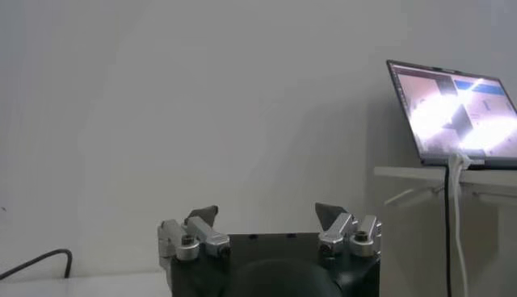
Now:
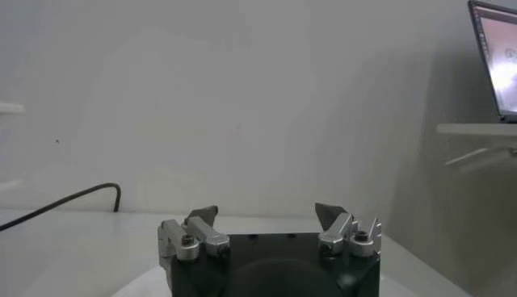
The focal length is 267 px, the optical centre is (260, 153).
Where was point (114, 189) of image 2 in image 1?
[65, 256]
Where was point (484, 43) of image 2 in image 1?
[402, 96]
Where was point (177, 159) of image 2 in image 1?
[131, 218]
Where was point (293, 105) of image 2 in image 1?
[244, 157]
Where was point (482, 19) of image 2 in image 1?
[399, 76]
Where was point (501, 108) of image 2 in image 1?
[420, 152]
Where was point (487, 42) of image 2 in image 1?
[405, 95]
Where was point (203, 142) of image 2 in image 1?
[157, 199]
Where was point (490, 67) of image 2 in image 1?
[409, 116]
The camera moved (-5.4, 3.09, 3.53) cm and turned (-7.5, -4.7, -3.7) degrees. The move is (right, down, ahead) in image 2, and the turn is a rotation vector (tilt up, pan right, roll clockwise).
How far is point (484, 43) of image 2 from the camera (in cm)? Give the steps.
Match in image 1: (402, 96)
Lens distortion: small
Without the rotation = (402, 96) rotated by (7.5, 4.7, 3.7) degrees = (442, 65)
Disparity in x = 442 - 484 = -42 px
Pixels from centre = 442 - 260 = 182 px
Depth = (focal length * move right - pixels from centre * move ahead) / disparity = (267 * (-5.4) - 182 * 3.53) / (-42) = (-1441.8 - 642.46) / (-42) = -2084.26 / (-42) = 49.6 cm
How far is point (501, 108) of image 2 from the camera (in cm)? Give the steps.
Match in image 1: (420, 152)
Lens distortion: small
Without the rotation = (420, 152) rotated by (7.5, 4.7, 3.7) degrees = (453, 128)
Disparity in x = 453 - 501 = -48 px
Pixels from centre = 453 - 260 = 193 px
Depth = (focal length * move right - pixels from centre * move ahead) / disparity = (267 * (-5.4) - 193 * 3.53) / (-48) = (-1441.8 - 681.29) / (-48) = -2123.09 / (-48) = 44.2 cm
